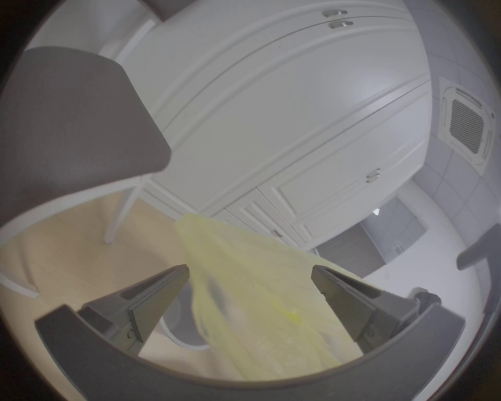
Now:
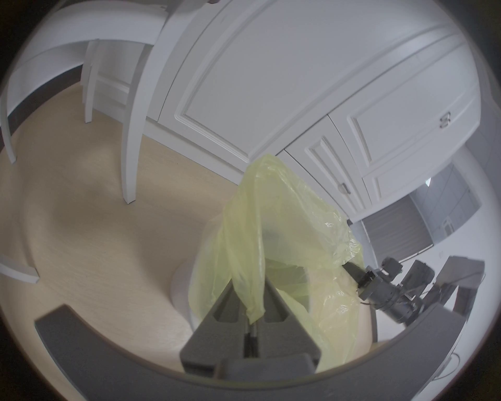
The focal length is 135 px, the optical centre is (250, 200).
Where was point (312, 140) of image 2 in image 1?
[245, 203]
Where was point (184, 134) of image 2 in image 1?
[150, 190]
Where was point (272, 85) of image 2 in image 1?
[215, 168]
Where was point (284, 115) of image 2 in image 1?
[224, 187]
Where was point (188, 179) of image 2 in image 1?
[150, 225]
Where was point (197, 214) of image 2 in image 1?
[156, 254]
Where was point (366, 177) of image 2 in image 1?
[295, 225]
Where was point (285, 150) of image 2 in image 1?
[225, 209]
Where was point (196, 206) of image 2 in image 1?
[156, 247]
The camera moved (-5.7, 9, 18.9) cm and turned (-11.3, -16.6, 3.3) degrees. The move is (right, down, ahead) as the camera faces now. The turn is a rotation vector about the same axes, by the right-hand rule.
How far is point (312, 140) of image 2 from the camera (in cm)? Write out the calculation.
In image 1: (245, 203)
Lens distortion: too large to triangulate
Depth by eye ≈ 41.1 cm
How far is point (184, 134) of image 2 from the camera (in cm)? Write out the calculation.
In image 1: (150, 190)
Lens distortion: too large to triangulate
Depth by eye ≈ 40.2 cm
